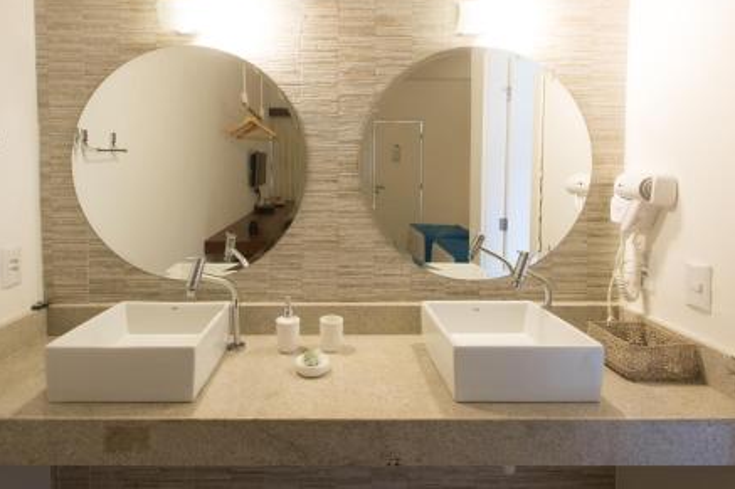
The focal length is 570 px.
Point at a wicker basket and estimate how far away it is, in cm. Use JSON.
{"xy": [646, 352], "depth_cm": 141.9}
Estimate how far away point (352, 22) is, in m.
1.72
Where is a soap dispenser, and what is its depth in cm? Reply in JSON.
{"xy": [288, 328], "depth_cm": 158.1}
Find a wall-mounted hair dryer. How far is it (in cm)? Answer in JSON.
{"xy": [636, 226], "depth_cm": 160.0}
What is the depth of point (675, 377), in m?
1.41
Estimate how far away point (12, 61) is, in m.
1.59
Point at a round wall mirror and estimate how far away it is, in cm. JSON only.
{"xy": [189, 162], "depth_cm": 173.6}
